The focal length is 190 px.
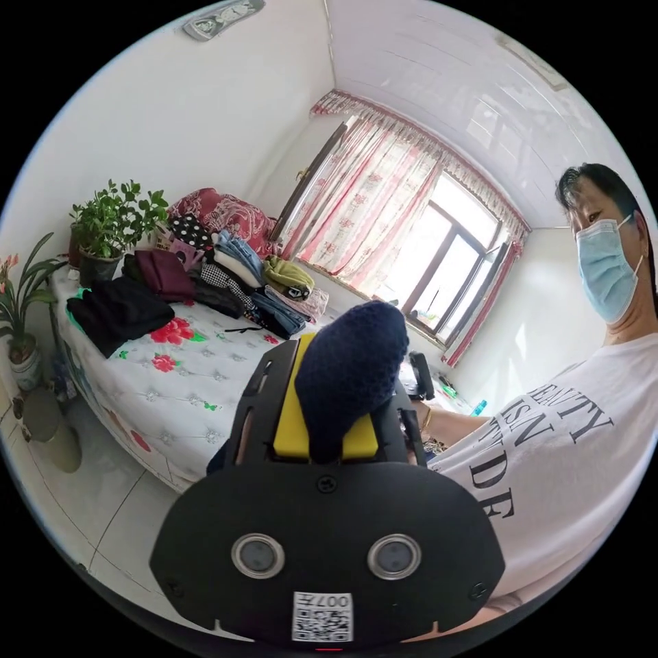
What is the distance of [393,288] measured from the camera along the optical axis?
242.6cm

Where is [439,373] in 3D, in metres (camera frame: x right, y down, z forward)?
(1.628, 0.566, 2.599)

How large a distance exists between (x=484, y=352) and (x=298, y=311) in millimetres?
2497

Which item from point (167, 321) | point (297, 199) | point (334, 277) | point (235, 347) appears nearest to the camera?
point (167, 321)

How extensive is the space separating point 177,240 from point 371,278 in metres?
2.011

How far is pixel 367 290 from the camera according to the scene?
2.331 meters

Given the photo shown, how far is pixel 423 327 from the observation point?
2.590 m

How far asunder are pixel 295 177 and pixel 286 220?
29.16 inches

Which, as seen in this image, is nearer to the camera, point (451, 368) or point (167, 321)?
point (167, 321)

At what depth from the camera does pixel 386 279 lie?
2.353m

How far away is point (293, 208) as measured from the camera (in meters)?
1.604

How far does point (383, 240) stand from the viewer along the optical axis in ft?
6.834

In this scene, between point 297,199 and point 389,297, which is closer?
point 297,199

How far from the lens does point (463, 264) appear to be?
2374 mm

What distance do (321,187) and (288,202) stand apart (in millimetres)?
517

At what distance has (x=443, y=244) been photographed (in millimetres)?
2258

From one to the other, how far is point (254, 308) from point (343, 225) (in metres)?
1.578

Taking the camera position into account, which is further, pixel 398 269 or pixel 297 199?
pixel 398 269

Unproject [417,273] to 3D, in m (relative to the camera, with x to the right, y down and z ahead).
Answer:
(1.155, -0.836, 2.372)

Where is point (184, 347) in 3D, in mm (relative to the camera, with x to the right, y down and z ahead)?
(-517, 42, 567)

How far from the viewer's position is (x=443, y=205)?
2.053 meters

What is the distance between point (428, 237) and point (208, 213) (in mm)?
2521

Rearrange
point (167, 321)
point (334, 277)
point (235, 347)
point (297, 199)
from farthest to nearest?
1. point (334, 277)
2. point (297, 199)
3. point (235, 347)
4. point (167, 321)
